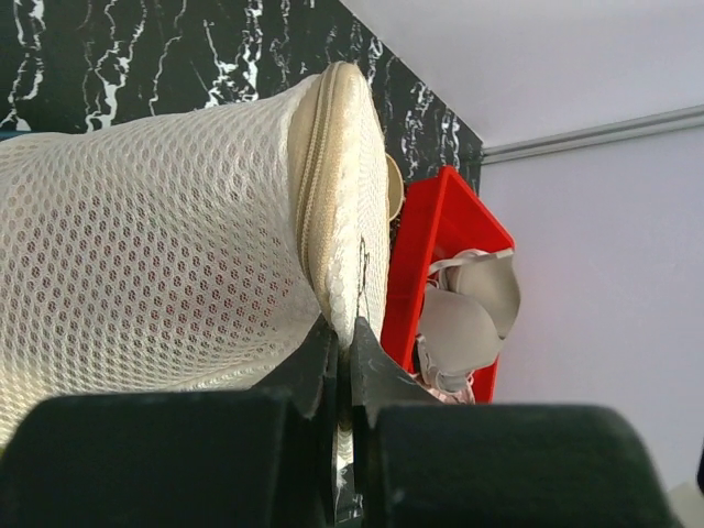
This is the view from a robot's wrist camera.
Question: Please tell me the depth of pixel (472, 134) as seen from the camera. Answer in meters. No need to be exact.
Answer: 0.89 meters

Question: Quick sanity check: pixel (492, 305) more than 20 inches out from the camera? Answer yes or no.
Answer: Yes

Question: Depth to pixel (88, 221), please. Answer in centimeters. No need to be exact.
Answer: 16 centimeters

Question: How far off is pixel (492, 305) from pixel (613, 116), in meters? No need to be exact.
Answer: 0.43 meters

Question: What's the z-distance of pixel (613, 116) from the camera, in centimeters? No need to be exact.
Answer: 78 centimeters

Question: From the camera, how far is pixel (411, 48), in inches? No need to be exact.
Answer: 27 inches

